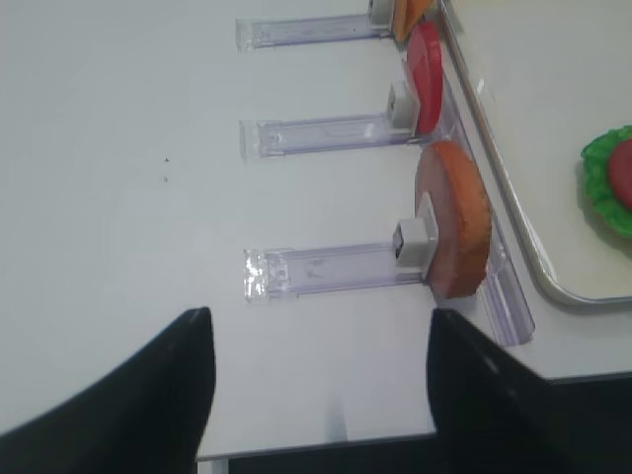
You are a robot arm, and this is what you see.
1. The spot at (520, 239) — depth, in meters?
0.357
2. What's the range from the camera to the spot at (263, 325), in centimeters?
32.5
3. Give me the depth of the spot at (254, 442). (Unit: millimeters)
288
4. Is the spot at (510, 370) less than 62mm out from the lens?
nope
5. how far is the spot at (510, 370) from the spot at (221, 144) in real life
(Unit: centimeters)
35.5
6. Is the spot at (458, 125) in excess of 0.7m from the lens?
nope
